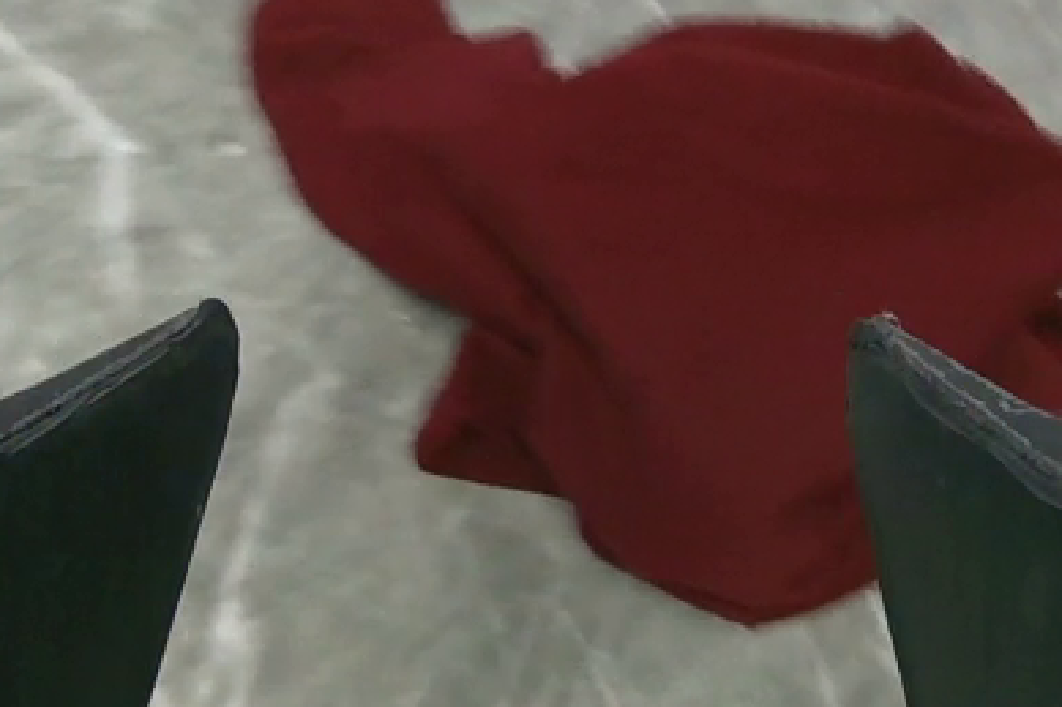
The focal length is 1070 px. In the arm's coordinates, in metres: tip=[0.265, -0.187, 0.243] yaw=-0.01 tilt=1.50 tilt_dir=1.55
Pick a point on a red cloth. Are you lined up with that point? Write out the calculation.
Red cloth: pixel (664, 233)
Spot straight below the gripper: (437, 690)
Offset right in the image ≈ 0.056 m
Offset up in the image ≈ 0.119 m
Image right, in the arm's axes = (cos(yaw), sin(yaw)) = (cos(-0.01), sin(-0.01)) = (1.000, -0.010)
Image up, in the arm's axes = (-sin(yaw), cos(yaw)) = (0.010, 1.000)
Move = offset right × image right + offset up × image up = 0.056 × (1.000, -0.010) + 0.119 × (0.010, 1.000) = (0.057, 0.118) m
New position = tip + move = (0.265, -0.187) + (0.057, 0.118) = (0.322, -0.069) m
Distance to move = √(0.057² + 0.118²) = 0.131 m
Lined up (within 0.02 m)? 0.131 ≥ 0.02, so no
